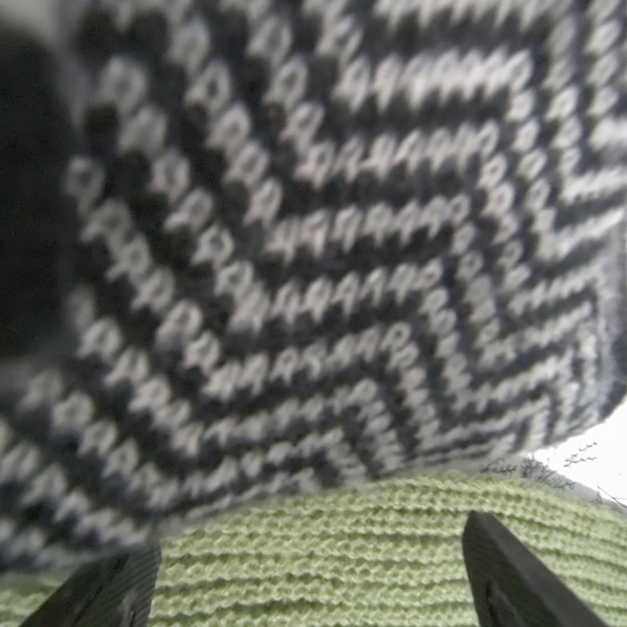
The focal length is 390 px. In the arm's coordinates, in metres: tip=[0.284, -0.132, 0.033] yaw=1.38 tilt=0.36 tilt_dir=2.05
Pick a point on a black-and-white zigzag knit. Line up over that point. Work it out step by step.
Black-and-white zigzag knit: pixel (341, 82)
Spot straight below the gripper: (282, 473)
Error right in the image ≈ -0.005 m (measured in the arm's xy plane; from this camera angle, the point appears right of the landing spot)
Error up in the image ≈ 0.085 m
Image right, in the arm's axes = (cos(yaw), sin(yaw)) = (cos(1.38), sin(1.38)) = (0.190, 0.982)
Image up, in the arm's axes = (-sin(yaw), cos(yaw)) = (-0.982, 0.190)
Move = error right · image right + error up · image up = -0.005 · (0.190, 0.982) + 0.085 · (-0.982, 0.190) = (-0.084, 0.011) m
Goal = tip + move = (0.284, -0.132) + (-0.084, 0.011) = (0.200, -0.121) m
Distance to move = √((-0.084)² + 0.011²) = 0.085 m
Lined up to begin with (within 0.02 m)? 0.085 ≥ 0.02, so no
